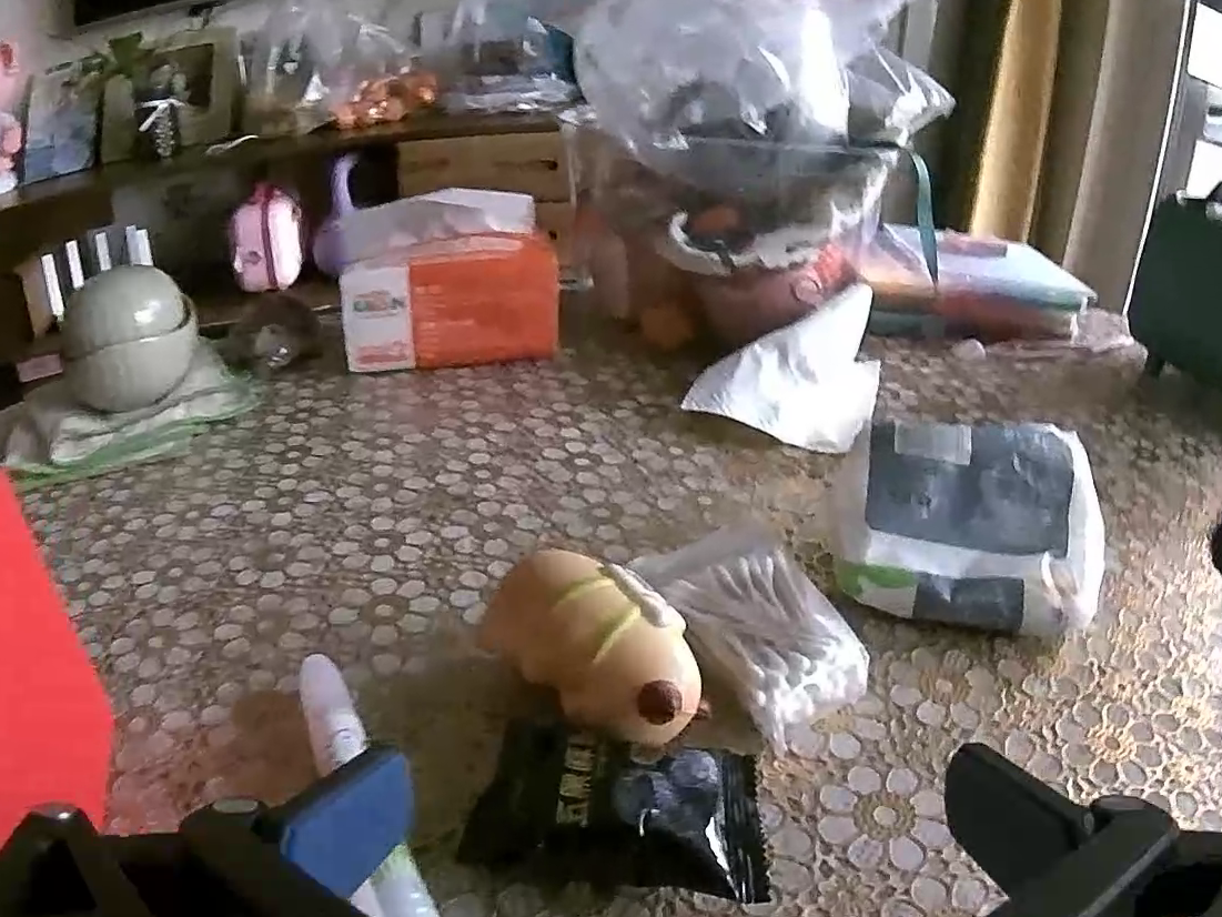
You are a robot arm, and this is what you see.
**Does the tan squishy toy @ 595,642 measure less than 7 centimeters in width? Format: JSON**
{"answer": true}

**For the white marker pen @ 332,706, the stationary target, which direction must the black snack packet @ 617,819 be moved horizontally in the image? Format: JSON**
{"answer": "left"}

**From the camera's view, to reach the tan squishy toy @ 595,642, which way must the white marker pen @ 332,706 travel horizontally? Format: JSON**
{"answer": "right"}

